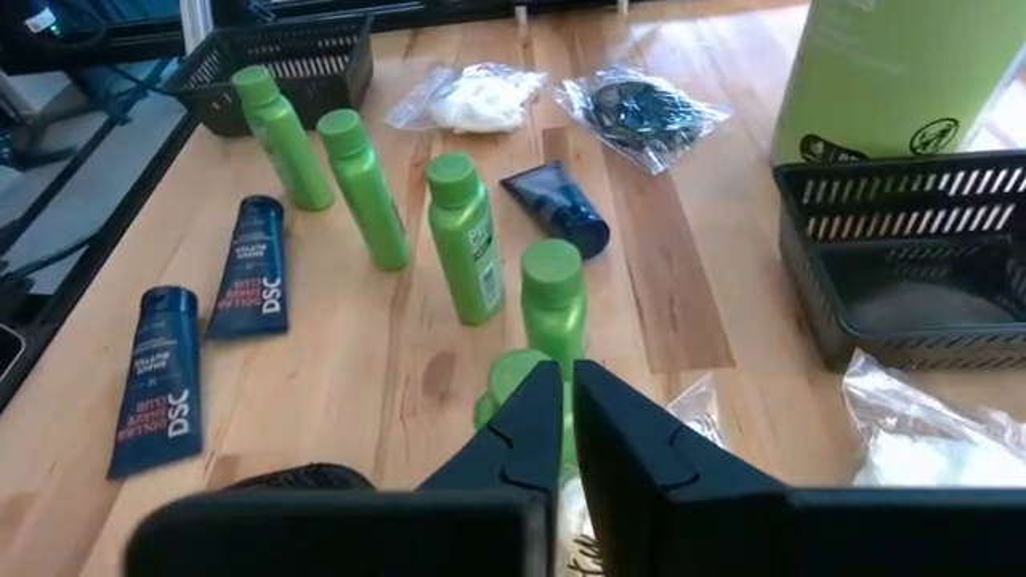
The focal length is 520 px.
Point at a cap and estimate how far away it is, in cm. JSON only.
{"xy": [550, 262], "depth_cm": 18.8}
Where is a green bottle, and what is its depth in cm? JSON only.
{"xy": [340, 127], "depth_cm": 26.4}
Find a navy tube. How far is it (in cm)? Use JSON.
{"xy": [157, 438], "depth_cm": 25.8}
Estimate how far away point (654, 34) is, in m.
0.497
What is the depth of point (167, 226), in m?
0.378
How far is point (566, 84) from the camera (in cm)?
42.7
